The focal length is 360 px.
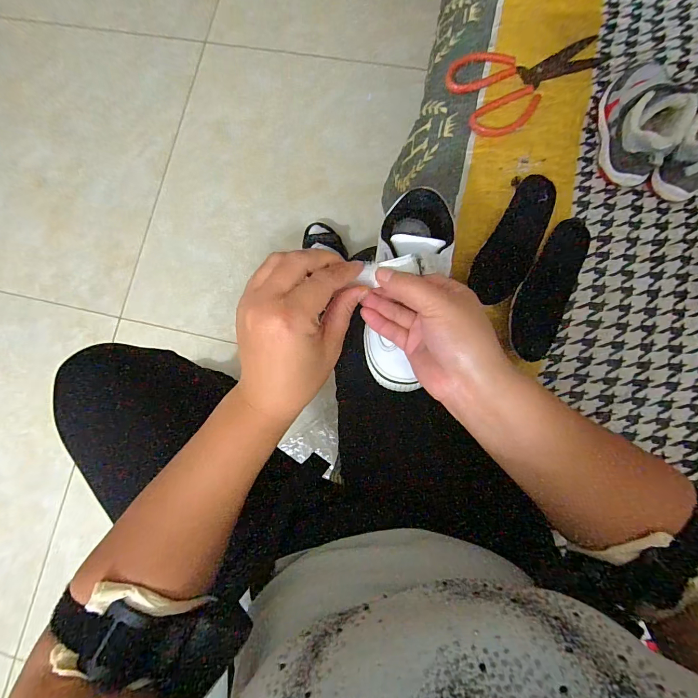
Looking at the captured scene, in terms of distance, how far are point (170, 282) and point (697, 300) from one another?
3.348 ft

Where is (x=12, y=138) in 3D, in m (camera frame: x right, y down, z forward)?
(-0.931, -0.583, 1.010)

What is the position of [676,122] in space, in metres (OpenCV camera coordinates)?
(0.378, -0.261, 0.420)

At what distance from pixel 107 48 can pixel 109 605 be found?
1.38m

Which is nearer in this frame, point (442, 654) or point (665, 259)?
point (442, 654)

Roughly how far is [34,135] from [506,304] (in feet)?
4.33

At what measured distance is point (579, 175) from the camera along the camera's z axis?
46.9cm

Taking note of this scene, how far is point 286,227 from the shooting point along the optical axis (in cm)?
90.3

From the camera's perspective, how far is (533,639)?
6.87 inches

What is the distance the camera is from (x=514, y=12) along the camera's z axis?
525mm

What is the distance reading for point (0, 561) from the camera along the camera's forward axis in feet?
2.90

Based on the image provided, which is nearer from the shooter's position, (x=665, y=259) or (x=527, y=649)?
(x=527, y=649)

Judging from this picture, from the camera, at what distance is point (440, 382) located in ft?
0.85

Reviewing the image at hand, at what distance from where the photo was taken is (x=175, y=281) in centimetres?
94.4

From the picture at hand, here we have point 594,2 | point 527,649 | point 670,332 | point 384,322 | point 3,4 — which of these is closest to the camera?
point 527,649

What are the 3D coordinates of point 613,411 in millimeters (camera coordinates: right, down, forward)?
(317, 74, 437)

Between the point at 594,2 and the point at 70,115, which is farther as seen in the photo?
the point at 70,115

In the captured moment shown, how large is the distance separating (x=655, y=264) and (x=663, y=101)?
0.18 meters

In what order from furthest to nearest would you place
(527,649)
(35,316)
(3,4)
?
(3,4) > (35,316) > (527,649)

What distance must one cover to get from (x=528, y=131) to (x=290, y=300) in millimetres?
454

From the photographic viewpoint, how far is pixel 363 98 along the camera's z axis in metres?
0.94

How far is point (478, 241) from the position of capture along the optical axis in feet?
1.49

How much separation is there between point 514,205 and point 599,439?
31.2 centimetres
